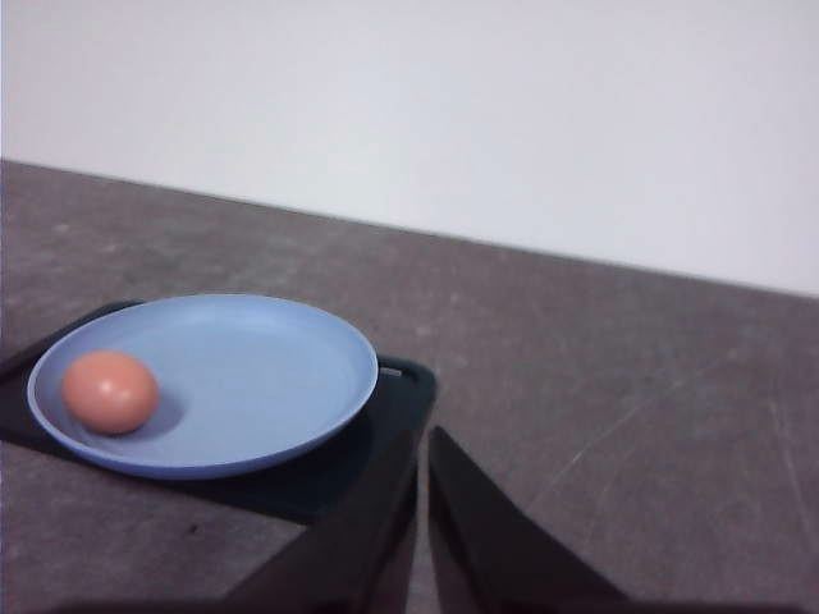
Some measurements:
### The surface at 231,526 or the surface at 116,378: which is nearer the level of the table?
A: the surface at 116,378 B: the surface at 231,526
B: the surface at 231,526

